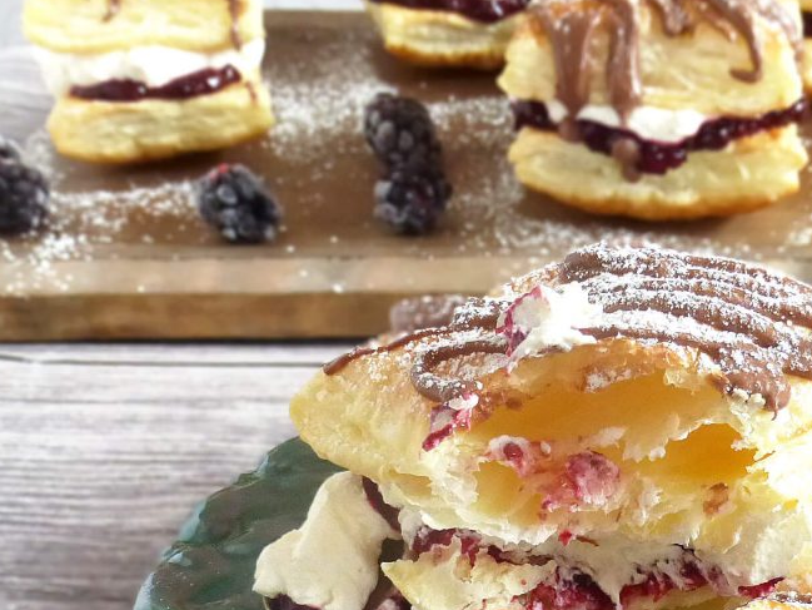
the blackberry seen at (238, 204) width estimate (inches)	0.6
the golden brown pastry crust seen at (666, 192)–the blackberry seen at (238, 204) distance (inches)	4.2
the blackberry seen at (238, 204) size along longest axis (inches)	0.9
farther from lens, the golden brown pastry crust seen at (666, 192) or the puff pastry dessert seen at (606, 456)	golden brown pastry crust
